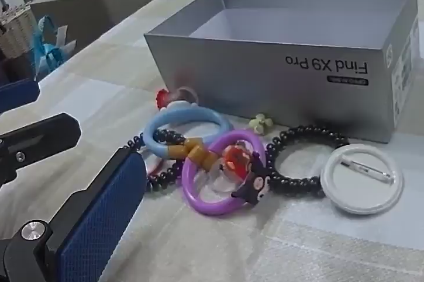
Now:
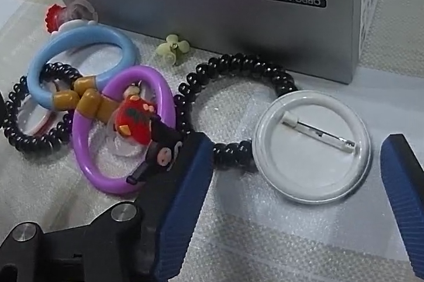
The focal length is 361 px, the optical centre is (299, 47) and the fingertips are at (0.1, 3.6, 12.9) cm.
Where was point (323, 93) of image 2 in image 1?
[369, 145]
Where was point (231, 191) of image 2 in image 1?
[305, 210]
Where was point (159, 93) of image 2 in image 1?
[254, 146]
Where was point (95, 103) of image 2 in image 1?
[202, 154]
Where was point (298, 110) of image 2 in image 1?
[352, 155]
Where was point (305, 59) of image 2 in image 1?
[356, 126]
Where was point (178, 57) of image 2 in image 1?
[265, 129]
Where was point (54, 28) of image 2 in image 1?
[163, 105]
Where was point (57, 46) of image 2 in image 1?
[165, 118]
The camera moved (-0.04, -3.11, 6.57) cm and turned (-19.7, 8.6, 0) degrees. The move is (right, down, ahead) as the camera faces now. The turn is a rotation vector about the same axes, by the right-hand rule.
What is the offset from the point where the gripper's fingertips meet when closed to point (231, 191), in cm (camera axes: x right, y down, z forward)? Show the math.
Match in image 1: (305, 210)
Lens distortion: large, but it has little effect on this depth
Corrected for the turn = (305, 210) rotated by (19.7, -8.6, 0) degrees = (252, 77)
Parallax in y = 77 - 191 = -114 px
Pixels from centre = 77 - 47 = 30 px
Depth = (focal length × move down - pixels from centre × move ahead) / parallax = (361 × (-3.11) - 30 × 6.57) / (-114) = (-1122.71 - 197.1) / (-114) = -1319.81 / (-114) = 11.6 cm
Right of the camera ≈ -2.3 cm
Down from the camera ≈ 5.0 cm
From the fingertips = (right, down, depth) - fingertips = (-2.3, 5.0, 11.6) - (0.1, 3.6, 12.9) = (-2.4, 1.4, -1.3) cm
Between the fingers? maybe
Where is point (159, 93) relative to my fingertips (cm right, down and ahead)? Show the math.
Match in image 1: (254, 146)
Lens distortion: large, but it has little effect on this depth
Corrected for the turn = (254, 146) rotated by (19.7, -8.6, 0) degrees = (199, 20)
Parallax in y = 20 - 93 = -73 px
Pixels from centre = 20 - 47 = -27 px
Depth = (focal length × move down - pixels from centre × move ahead) / parallax = (361 × (-3.11) - (-27) × 6.57) / (-73) = (-1122.71 - (-177.39)) / (-73) = -945.32 / (-73) = 12.9 cm
Right of the camera ≈ -5.3 cm
Down from the camera ≈ 1.7 cm
From the fingertips = (right, down, depth) - fingertips = (-5.3, 1.7, 12.9) - (0.1, 3.6, 12.9) = (-5.4, -1.9, 0.0) cm
Between the fingers? no
